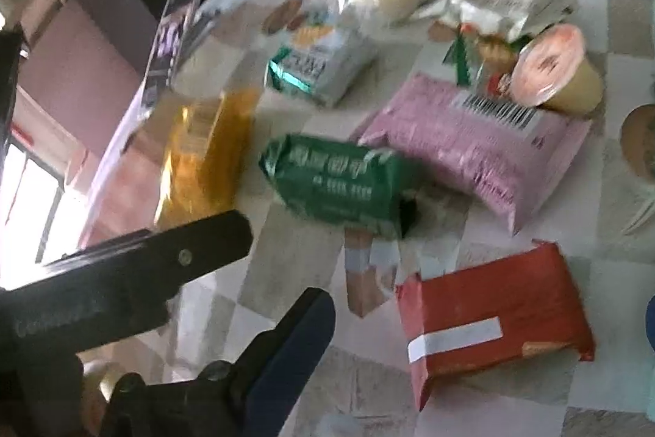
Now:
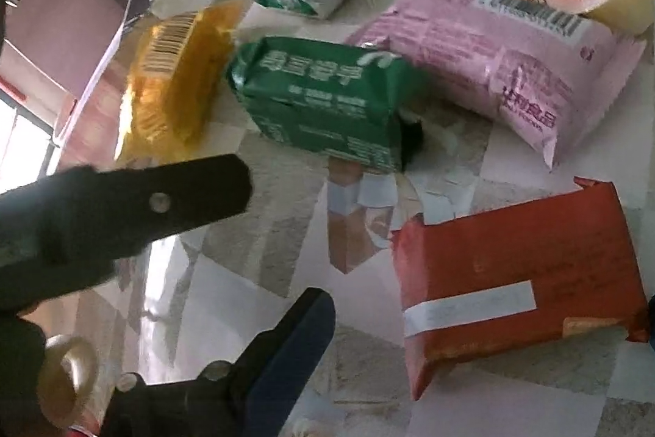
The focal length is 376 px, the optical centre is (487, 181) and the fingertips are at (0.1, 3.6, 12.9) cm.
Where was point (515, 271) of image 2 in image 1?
[486, 310]
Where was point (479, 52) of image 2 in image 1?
[454, 148]
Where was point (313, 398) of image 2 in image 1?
[337, 416]
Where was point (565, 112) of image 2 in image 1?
[520, 191]
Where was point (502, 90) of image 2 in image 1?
[473, 175]
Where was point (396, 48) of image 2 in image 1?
[392, 143]
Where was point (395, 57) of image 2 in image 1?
[391, 153]
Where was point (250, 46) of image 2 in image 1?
[278, 142]
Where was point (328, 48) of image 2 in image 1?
[340, 146]
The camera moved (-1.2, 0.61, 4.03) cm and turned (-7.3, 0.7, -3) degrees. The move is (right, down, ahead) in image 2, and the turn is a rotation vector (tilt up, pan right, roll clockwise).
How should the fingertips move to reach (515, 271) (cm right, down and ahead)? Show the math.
In image 1: (486, 310)
Lens distortion: small
With the camera's turn undone = (486, 310) rotated by (7.3, -0.7, 3) degrees = (476, 258)
Shift in x = 476 - 515 = -39 px
Pixels from centre = 476 - 487 = -11 px
Depth = (focal length * move right - pixels from centre * move ahead) / shift = (376 * (-1.2) - (-11) * 4.03) / (-39) = (-451.2 - (-44.33)) / (-39) = -406.87 / (-39) = 10.4 cm
Right of the camera = (x - centre x) * depth / focal length = (515 - 487) * 10.4 / 376 = 0.8 cm
Down from the camera = (y - centre y) * depth / focal length = (271 - 181) * 10.4 / 376 = 2.5 cm
Offset = (right, down, depth) - fingertips = (0.8, 2.5, 10.4) - (0.1, 3.6, 12.9) = (0.7, -1.1, -2.5) cm
Between the fingers? maybe
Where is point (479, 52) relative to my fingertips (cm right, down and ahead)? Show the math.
In image 1: (454, 148)
Lens distortion: too large to triangulate
Depth by eye ≈ 11.7 cm
Right of the camera ≈ -0.3 cm
Down from the camera ≈ -4.2 cm
Offset = (right, down, depth) - fingertips = (-0.3, -4.2, 11.7) - (0.1, 3.6, 12.9) = (-0.4, -7.8, -1.2) cm
Between the fingers? no
